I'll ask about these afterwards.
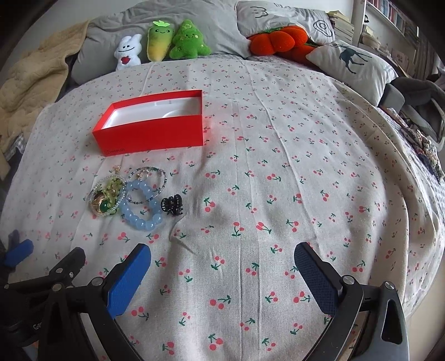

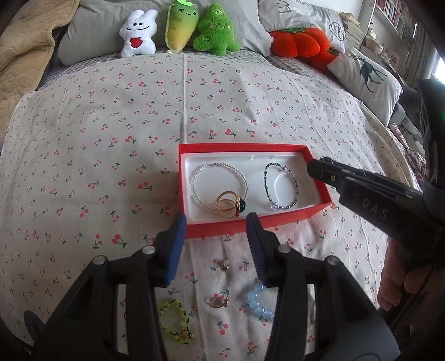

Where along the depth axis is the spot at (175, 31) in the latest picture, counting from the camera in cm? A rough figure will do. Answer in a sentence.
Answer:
Its depth is about 37 centimeters.
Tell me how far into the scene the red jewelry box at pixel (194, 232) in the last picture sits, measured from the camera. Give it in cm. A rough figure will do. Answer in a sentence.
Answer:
Its depth is about 16 centimeters.
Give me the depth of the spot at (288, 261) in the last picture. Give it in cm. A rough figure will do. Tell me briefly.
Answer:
Approximately 6 centimeters.
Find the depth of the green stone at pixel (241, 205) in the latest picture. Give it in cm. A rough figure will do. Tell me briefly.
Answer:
About 17 centimeters.
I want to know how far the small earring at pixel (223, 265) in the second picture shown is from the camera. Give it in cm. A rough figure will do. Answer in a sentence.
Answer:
That's 17 centimeters.
